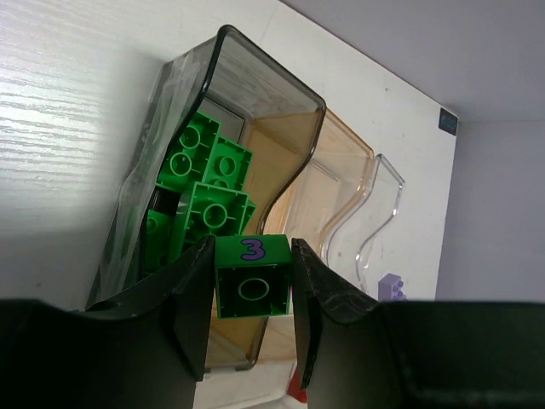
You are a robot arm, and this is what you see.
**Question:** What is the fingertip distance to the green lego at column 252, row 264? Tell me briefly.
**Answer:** The green lego at column 252, row 264 sits 2.0 cm from the gripper's fingertips.

